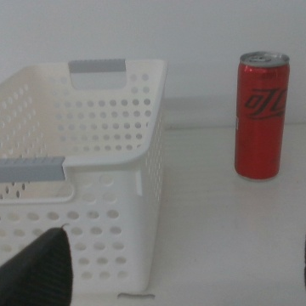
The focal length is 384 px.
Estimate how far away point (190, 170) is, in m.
0.516
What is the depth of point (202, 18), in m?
0.557
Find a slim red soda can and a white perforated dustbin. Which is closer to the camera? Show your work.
Slim red soda can: at (263, 116), depth ≈ 43.1 cm
White perforated dustbin: at (108, 170), depth ≈ 24.9 cm
Comparison: 24.9 < 43.1
Closer to the camera: white perforated dustbin
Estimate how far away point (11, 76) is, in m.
0.421
